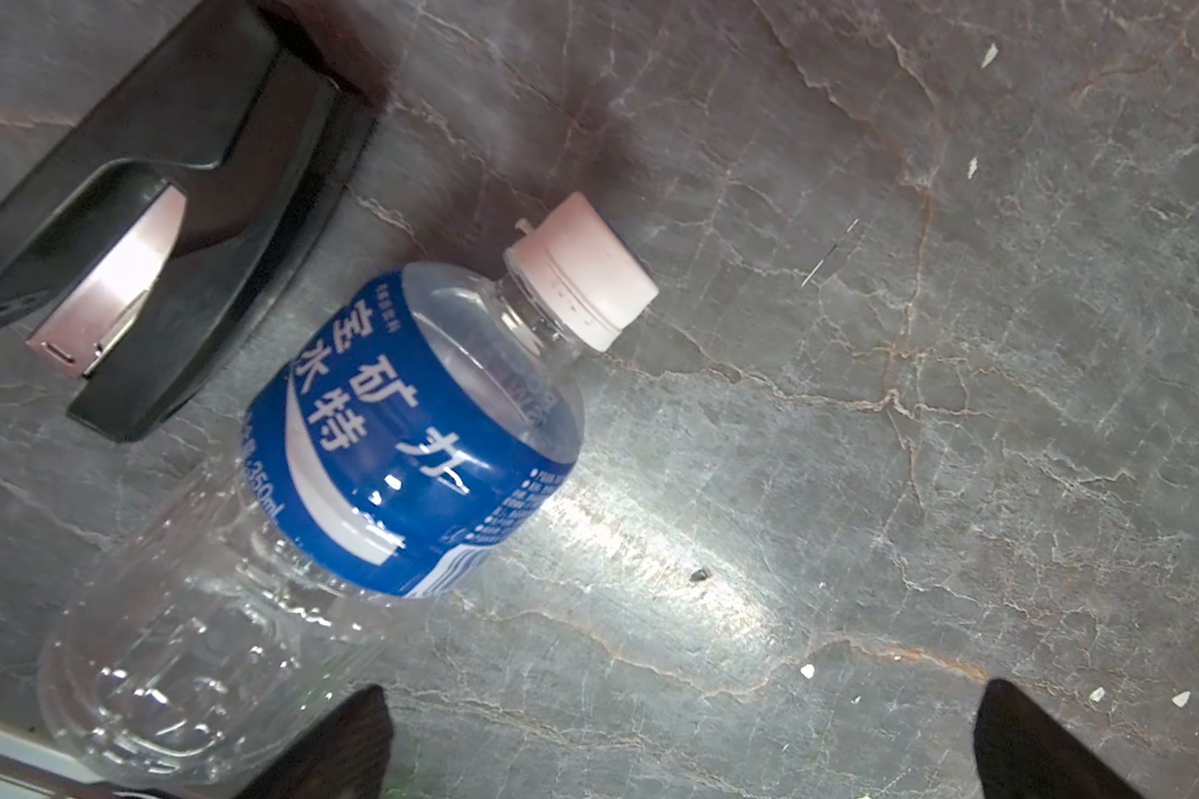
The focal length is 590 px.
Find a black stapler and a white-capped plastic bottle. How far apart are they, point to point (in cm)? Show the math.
Black stapler: pixel (162, 222), depth ≈ 13.3 cm
White-capped plastic bottle: pixel (409, 439), depth ≈ 11.6 cm
Offset across the image ≈ 7.7 cm
Depth offset = 13.3 - 11.6 = 1.7 cm
Straight-line distance = √(offset across the image² + depth offset²) = √(7.7² + 1.7²) = 7.9 cm
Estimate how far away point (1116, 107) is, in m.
0.18
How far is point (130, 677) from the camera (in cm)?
12.5
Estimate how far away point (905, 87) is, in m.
0.17
